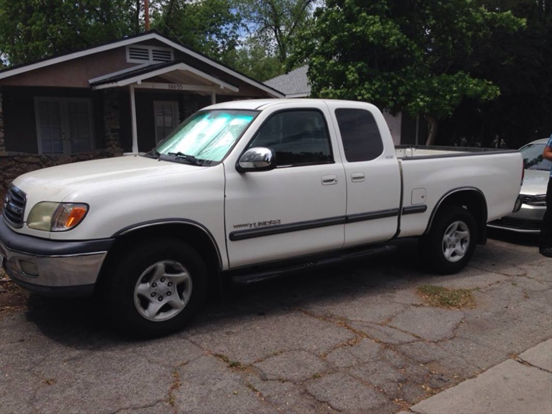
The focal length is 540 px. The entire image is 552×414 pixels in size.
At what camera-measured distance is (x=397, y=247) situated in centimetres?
592

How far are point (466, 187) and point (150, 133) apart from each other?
12.8m

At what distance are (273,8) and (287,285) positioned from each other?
36.7 metres

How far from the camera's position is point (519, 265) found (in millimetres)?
6953

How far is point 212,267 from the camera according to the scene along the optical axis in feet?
15.4

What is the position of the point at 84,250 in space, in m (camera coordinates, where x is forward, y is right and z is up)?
(3.85, -1.38, -0.31)

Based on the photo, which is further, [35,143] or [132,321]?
[35,143]

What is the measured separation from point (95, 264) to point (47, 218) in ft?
1.65

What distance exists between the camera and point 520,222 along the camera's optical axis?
7.83 m

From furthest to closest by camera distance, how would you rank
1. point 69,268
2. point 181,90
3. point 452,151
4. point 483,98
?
point 181,90
point 483,98
point 452,151
point 69,268

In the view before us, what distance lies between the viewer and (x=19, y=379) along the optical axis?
3.63 metres

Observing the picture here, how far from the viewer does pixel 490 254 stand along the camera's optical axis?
24.4 feet

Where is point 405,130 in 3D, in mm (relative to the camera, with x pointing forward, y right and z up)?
(20641, 4984, 2947)

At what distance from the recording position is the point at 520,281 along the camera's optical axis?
20.6 feet

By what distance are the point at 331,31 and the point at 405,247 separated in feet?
24.9

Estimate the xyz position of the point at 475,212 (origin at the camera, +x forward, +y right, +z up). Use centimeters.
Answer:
(654, 244, -7)

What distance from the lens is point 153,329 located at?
13.9 feet

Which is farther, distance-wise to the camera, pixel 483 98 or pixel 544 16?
pixel 544 16

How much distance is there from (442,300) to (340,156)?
1.81 meters

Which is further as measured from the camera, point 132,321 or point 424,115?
point 424,115

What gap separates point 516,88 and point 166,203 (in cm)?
1553

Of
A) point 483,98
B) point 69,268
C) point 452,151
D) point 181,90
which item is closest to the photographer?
point 69,268

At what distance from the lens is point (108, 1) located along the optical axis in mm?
27641
